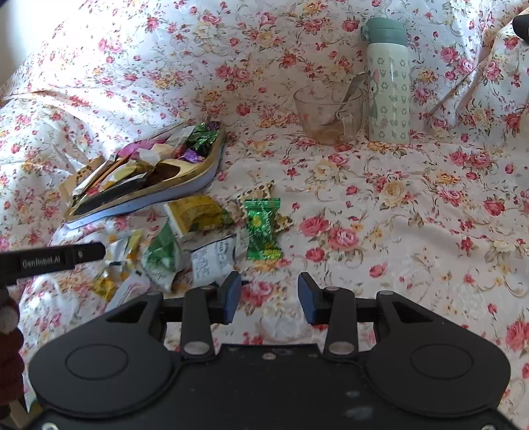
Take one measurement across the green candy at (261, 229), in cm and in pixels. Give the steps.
Real span ≈ 5.7 cm
Edge pixels: (261, 199), (263, 260)
Span in pixels = √((263 − 261)² + (260 − 199)²) = 61 px
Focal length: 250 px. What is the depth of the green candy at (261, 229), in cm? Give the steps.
Depth = focal length × real span ÷ span in pixels = 250 × 5.7 ÷ 61 = 23.4 cm
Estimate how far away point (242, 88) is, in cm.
38.9
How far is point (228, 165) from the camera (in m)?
0.344
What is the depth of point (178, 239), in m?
0.220
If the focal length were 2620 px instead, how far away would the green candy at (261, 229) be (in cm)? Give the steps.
Depth = focal length × real span ÷ span in pixels = 2620 × 5.7 ÷ 61 = 244.8 cm
